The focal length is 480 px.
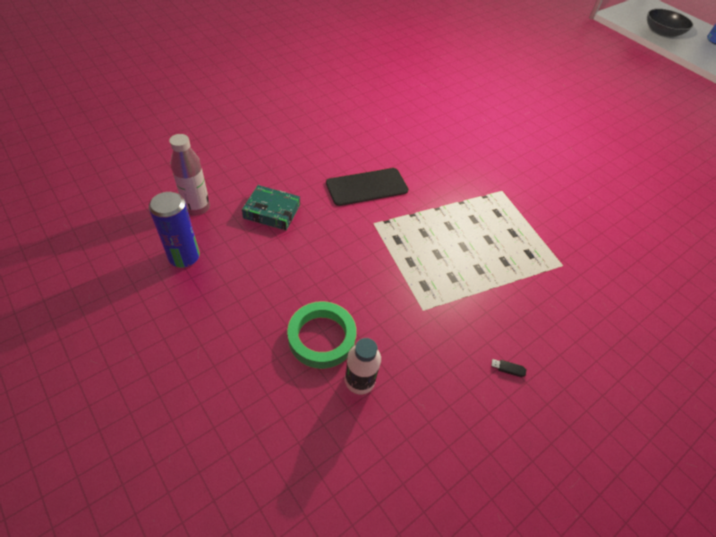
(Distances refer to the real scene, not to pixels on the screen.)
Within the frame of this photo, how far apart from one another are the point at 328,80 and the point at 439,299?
0.692 m

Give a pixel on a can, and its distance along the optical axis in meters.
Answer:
[174,228], 0.736 meters

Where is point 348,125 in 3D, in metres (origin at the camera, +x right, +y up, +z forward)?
(-0.022, 0.330, 1.097)

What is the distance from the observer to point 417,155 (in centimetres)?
105.2

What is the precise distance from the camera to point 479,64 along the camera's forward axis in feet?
4.306

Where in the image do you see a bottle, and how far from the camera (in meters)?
(189,175), 0.817 meters

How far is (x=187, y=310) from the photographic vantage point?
0.767m

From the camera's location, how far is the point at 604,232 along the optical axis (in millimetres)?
953

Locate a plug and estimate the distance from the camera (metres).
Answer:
(509, 368), 0.739 metres

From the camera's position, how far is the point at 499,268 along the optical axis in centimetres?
87.2

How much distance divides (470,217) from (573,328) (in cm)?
28.7

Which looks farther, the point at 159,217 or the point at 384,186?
the point at 384,186

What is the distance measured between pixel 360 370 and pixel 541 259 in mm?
450

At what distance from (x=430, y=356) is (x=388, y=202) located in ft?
1.125

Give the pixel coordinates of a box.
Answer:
(271,207)

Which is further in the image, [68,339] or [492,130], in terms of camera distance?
[492,130]

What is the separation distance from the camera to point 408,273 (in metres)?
0.849

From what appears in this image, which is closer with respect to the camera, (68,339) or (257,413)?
(257,413)

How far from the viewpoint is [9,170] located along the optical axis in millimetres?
923

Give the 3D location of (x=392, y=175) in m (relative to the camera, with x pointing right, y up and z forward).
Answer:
(0.072, 0.193, 0.992)

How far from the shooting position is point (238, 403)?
681mm
